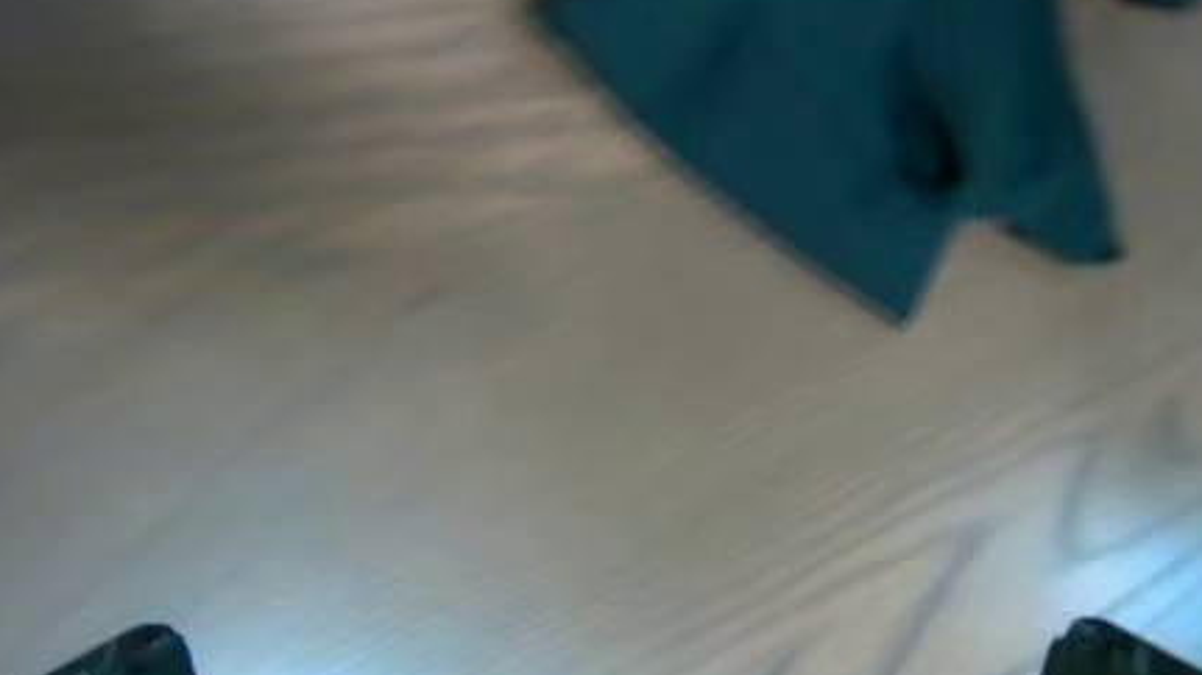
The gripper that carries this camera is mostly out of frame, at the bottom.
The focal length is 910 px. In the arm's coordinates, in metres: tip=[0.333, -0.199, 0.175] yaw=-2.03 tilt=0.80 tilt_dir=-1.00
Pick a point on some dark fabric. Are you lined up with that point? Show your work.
Dark fabric: at (799, 1)
Going straight down, the gripper lands at: (308, 585)
Gap right in the picture ≈ 0.159 m
Gap up in the picture ≈ 0.217 m
Picture right, in the arm's axes = (cos(yaw), sin(yaw)) = (cos(-2.03), sin(-2.03)) = (-0.443, -0.896)
Picture up, in the arm's axes = (-sin(yaw), cos(yaw)) = (0.896, -0.443)
Move = gap right * picture right + gap up * picture up = 0.159 * (-0.443, -0.896) + 0.217 * (0.896, -0.443) = (0.124, -0.239) m
Goal = tip + move = (0.333, -0.199) + (0.124, -0.239) = (0.457, -0.438) m
Length of the move = sqrt(0.124^2 + (-0.239)^2) = 0.269 m
Lined up (within 0.02 m)? 0.269 >= 0.02, so no
